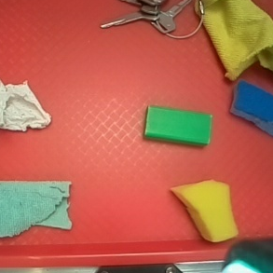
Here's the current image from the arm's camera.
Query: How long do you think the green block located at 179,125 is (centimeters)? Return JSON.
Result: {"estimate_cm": 6.2}
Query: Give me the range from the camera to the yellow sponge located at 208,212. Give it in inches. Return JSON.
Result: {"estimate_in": 10.4}
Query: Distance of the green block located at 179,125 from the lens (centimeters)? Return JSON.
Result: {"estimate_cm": 28.3}
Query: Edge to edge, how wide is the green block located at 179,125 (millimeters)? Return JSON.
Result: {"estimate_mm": 31}
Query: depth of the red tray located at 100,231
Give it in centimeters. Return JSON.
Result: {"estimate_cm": 28.8}
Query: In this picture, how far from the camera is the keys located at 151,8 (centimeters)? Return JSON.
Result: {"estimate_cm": 30.2}
